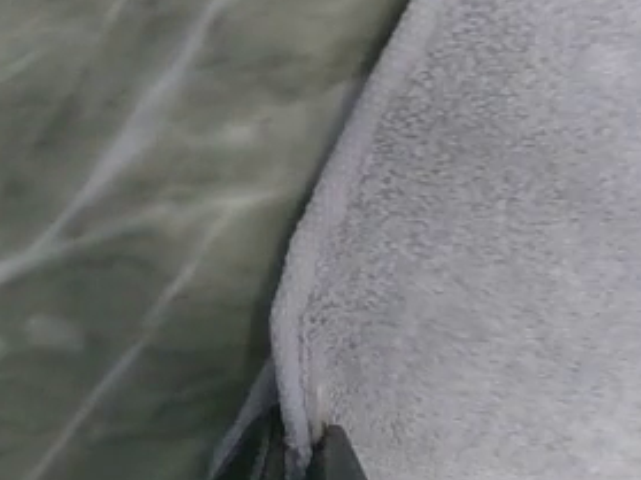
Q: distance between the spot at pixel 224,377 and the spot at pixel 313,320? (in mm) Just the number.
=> 18
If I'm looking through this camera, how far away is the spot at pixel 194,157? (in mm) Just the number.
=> 133
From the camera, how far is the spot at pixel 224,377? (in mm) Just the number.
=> 148
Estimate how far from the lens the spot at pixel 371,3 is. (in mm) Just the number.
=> 139
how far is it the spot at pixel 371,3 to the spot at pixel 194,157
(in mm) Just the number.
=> 35
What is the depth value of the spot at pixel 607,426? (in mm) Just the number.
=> 189
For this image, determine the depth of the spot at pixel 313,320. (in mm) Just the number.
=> 146
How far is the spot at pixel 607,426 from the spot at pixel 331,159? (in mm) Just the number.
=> 92
